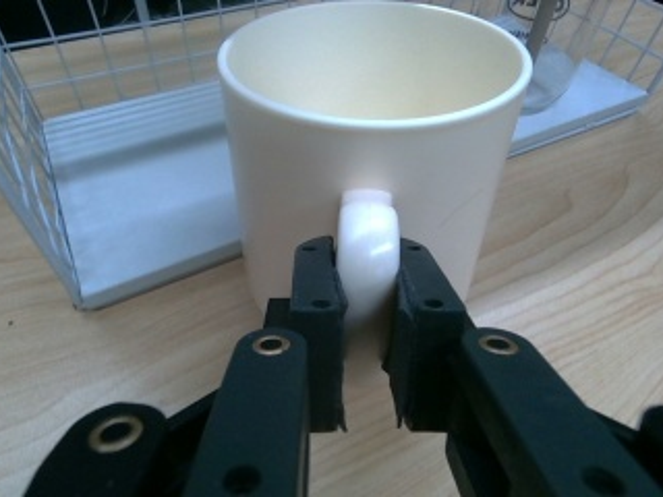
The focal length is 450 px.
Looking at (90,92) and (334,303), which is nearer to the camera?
(334,303)

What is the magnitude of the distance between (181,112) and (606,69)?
1.156 ft

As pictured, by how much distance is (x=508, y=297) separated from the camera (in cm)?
22.8

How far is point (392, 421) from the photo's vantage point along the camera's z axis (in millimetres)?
184

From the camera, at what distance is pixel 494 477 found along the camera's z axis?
66mm

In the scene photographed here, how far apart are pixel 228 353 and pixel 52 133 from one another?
18.7cm

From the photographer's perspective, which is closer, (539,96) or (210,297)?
(210,297)

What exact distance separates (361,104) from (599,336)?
0.15 metres

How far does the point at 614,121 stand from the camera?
33.6 centimetres

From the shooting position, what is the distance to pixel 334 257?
0.324 feet

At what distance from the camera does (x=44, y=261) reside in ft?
0.73

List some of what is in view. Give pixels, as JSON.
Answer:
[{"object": "cream mug", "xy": [373, 133]}, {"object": "clear glass jar", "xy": [554, 48]}]

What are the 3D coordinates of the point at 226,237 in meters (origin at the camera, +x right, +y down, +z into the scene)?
(-0.052, -0.006, 0.223)

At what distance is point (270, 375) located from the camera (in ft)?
0.21

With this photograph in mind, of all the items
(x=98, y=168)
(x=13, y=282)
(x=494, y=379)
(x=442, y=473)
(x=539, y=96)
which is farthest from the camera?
(x=539, y=96)

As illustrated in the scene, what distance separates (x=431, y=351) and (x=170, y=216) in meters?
0.19

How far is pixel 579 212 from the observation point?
0.888 feet

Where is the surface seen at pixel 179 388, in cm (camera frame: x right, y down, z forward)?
(-6.4, 5.9, 18.6)
